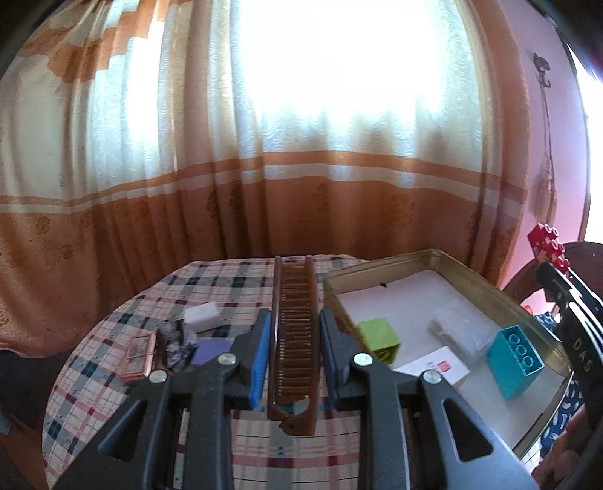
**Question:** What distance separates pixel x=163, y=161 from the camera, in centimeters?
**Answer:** ~58 centimeters.

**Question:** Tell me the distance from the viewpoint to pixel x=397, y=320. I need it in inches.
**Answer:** ~10 inches.

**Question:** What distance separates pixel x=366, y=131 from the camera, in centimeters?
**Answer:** ~46 centimeters.

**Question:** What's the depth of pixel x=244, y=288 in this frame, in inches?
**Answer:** ~14 inches.

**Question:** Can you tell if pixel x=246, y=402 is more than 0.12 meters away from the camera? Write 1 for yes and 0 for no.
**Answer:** 0

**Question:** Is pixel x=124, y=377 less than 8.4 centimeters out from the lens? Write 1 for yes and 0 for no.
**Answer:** 0

